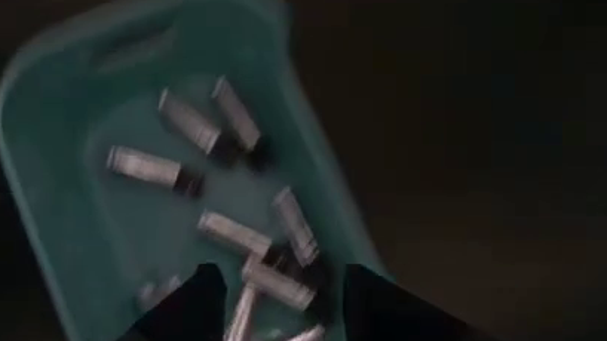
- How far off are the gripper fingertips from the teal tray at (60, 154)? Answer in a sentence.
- I'd put it at 0.123 m.
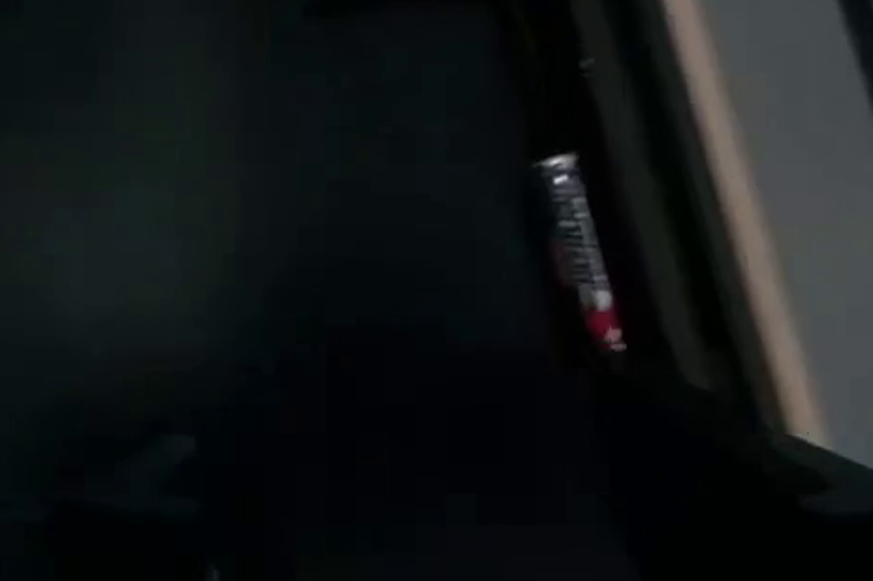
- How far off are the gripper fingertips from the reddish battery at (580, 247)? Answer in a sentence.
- I'd put it at 0.036 m.
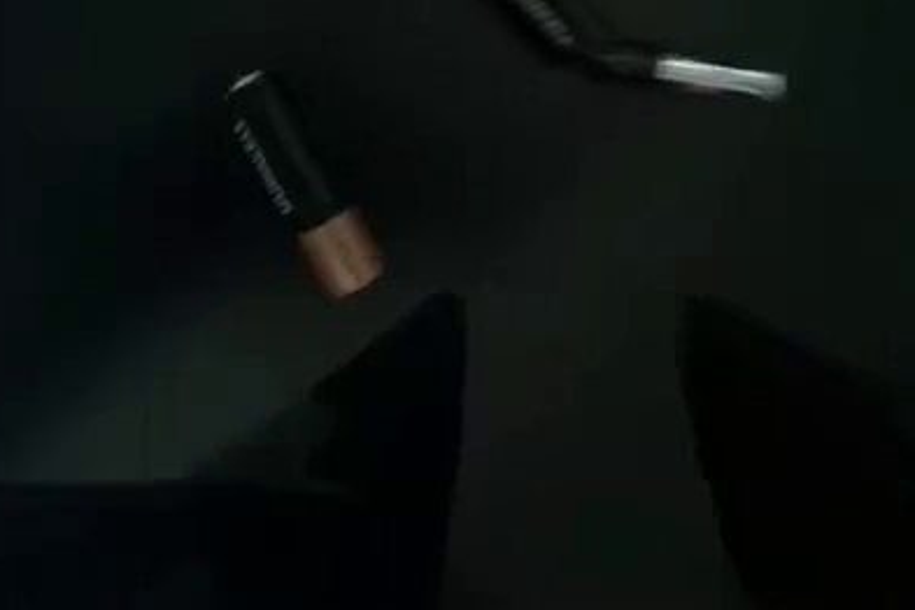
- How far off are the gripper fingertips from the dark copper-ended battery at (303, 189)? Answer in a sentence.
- I'd put it at 0.075 m.
